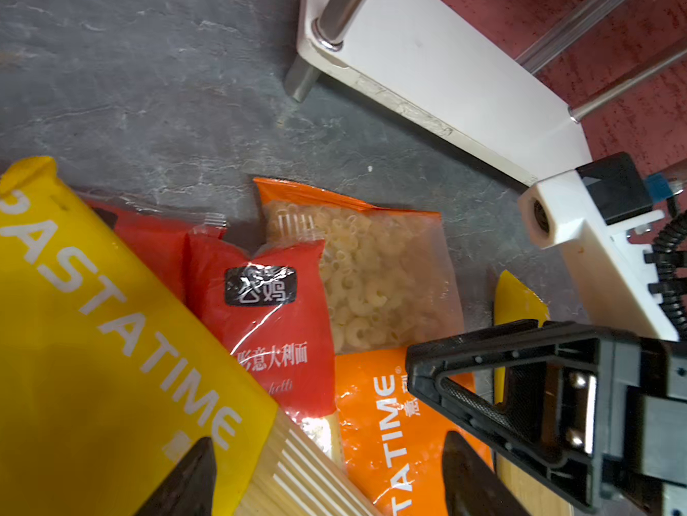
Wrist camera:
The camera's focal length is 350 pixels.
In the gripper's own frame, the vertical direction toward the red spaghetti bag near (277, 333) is down.
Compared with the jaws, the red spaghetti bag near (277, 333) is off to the left.
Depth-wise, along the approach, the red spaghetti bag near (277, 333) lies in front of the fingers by 0.098m.
